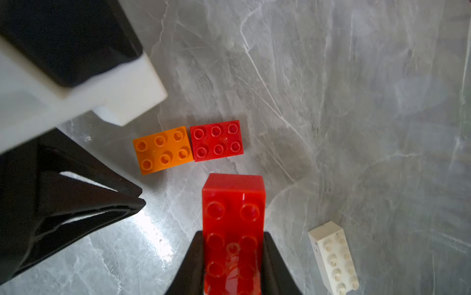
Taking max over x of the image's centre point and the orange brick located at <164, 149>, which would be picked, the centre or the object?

The centre.

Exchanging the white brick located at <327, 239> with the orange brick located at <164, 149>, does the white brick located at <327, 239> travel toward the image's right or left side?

Left.

